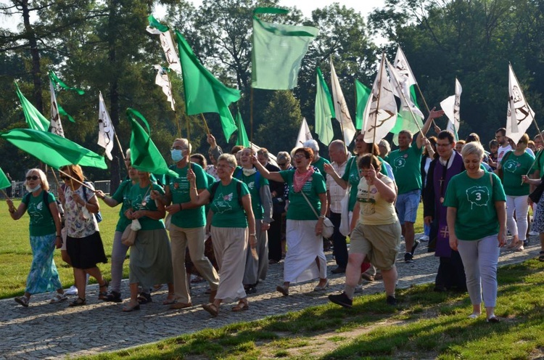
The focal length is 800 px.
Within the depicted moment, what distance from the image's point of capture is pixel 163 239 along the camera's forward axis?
31.7 feet

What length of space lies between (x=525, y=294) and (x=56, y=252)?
1016 cm

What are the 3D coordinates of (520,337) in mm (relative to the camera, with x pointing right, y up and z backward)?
(2133, -1348, -6852)

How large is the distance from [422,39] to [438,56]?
8.65ft

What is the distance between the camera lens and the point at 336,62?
70.9 metres

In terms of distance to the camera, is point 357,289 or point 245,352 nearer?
point 245,352

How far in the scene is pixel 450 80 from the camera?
6419 cm

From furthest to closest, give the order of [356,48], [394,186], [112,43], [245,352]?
[356,48] > [112,43] > [394,186] > [245,352]

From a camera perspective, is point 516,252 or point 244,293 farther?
point 516,252

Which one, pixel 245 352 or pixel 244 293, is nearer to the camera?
pixel 245 352

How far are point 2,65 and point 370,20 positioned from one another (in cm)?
3282

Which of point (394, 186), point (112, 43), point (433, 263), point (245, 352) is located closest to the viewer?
point (245, 352)

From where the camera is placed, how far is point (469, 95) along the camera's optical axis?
61.4 meters

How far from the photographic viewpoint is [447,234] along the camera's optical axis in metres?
9.45

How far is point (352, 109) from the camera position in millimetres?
64375

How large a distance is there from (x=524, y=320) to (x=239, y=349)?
108 inches

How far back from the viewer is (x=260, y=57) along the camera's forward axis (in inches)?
365

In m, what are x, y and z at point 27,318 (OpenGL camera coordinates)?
(-2.84, -1.61, -9.27)

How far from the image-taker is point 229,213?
29.8ft

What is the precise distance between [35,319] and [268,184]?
11.3 ft

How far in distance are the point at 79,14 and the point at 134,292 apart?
35752 mm

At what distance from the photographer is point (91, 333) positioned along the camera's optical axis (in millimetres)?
8133

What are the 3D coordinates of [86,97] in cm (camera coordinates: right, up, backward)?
(-1026, 456, -4419)
